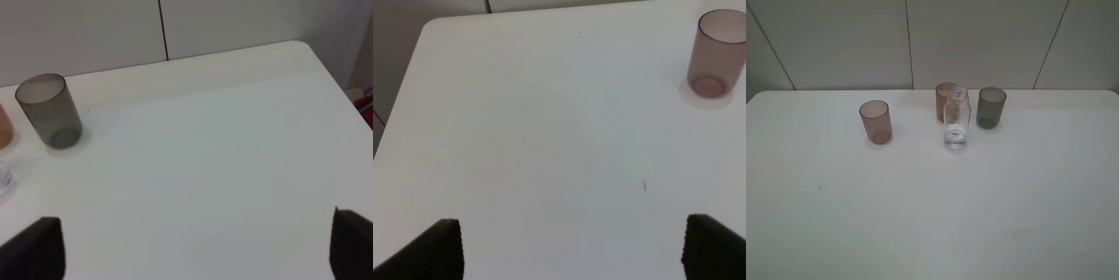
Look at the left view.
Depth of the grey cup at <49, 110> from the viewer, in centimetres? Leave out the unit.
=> 47.8
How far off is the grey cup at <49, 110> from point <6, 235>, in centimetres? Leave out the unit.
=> 16.5
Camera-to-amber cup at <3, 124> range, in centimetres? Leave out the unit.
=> 53.4
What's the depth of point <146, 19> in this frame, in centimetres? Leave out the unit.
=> 63.1
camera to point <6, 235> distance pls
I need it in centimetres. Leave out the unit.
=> 43.2
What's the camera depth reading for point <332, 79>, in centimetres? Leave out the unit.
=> 59.0
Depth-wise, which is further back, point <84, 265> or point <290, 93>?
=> point <290, 93>
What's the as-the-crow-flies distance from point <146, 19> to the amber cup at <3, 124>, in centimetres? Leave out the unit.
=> 29.3
